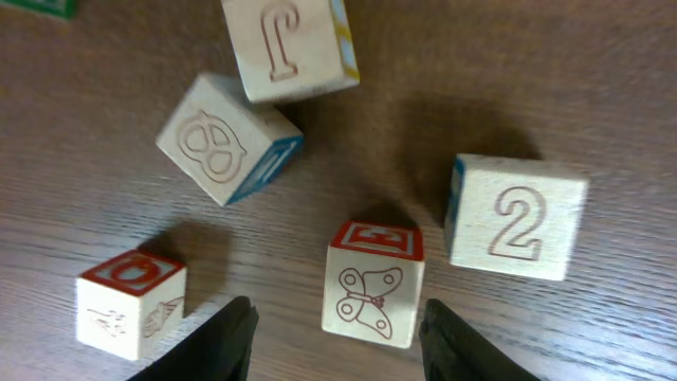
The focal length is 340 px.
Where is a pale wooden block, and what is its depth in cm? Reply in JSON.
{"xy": [515, 197], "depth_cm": 9.2}
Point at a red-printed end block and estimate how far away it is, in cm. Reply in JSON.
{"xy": [365, 237], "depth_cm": 11.7}
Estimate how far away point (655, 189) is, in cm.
11.0
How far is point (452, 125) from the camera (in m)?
0.120
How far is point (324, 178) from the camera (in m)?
0.134
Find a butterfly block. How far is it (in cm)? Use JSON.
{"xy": [132, 289], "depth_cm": 13.3}
